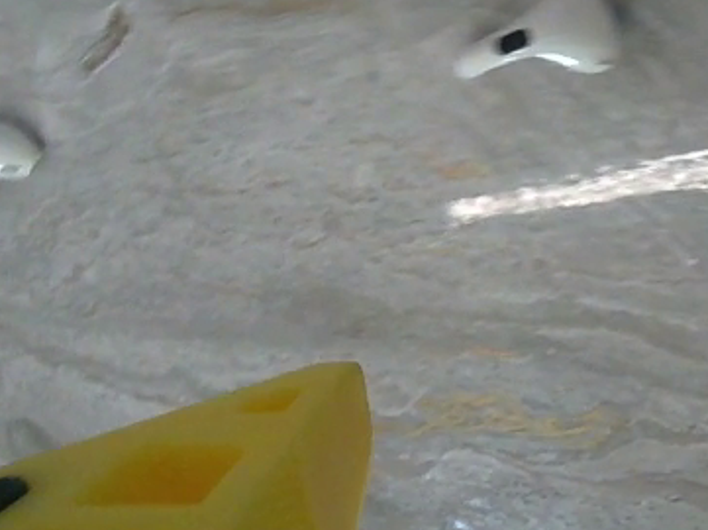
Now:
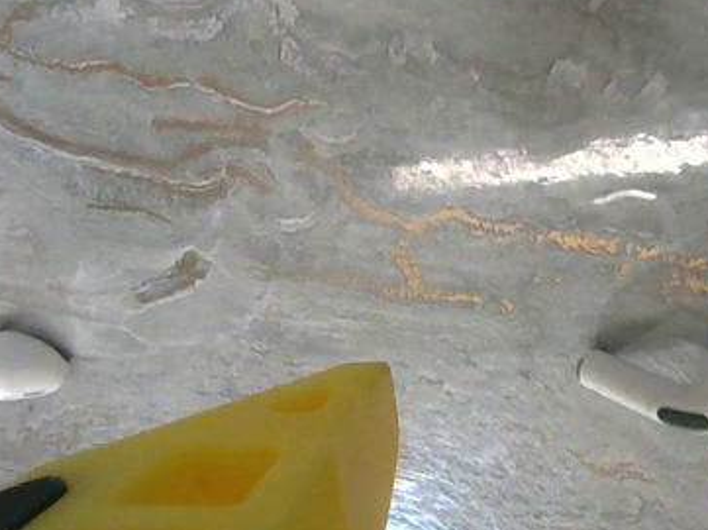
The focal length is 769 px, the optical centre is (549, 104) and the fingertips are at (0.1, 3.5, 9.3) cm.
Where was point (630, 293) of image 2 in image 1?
out of view
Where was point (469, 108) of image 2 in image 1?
out of view
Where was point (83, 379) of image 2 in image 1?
[54, 169]
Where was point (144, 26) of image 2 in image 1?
out of view
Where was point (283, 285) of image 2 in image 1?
[185, 24]
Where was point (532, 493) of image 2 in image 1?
[399, 213]
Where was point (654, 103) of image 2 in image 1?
out of view
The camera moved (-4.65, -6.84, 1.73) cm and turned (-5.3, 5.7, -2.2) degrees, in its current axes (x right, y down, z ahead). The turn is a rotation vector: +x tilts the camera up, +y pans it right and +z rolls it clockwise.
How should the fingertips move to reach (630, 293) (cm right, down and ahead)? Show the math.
Match in image 1: out of view, so can't triangulate
Estimated depth ~ 11.8 cm
Right of the camera = (x - centre x) * depth / focal length = (630 - 549) * 11.8 / 769 = 1.2 cm
Down from the camera = (y - centre y) * depth / focal length = (293 - 104) * 11.8 / 769 = 2.9 cm
From the fingertips = (right, down, depth) - fingertips = (1.2, 2.9, 11.8) - (0.1, 3.5, 9.3) = (1.1, -0.6, 2.5) cm
Between the fingers? no
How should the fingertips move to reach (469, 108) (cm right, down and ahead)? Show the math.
Match in image 1: out of view, so can't triangulate
Estimated depth ~ 11.0 cm
Right of the camera = (x - centre x) * depth / focal length = (469 - 549) * 11.0 / 769 = -1.1 cm
Down from the camera = (y - centre y) * depth / focal length = (108 - 104) * 11.0 / 769 = 0.1 cm
From the fingertips = (right, down, depth) - fingertips = (-1.1, 0.1, 11.0) - (0.1, 3.5, 9.3) = (-1.2, -3.4, 1.7) cm
Between the fingers? no
